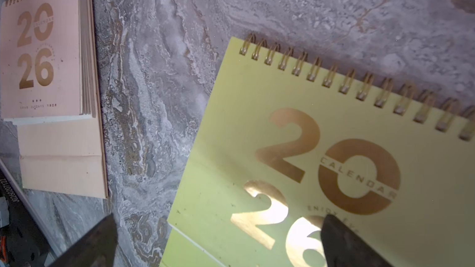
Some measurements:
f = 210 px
[INFO] pre-approach TCP alignment for the gold spiral at 442,125: 4.1 inches right / 1.5 inches up
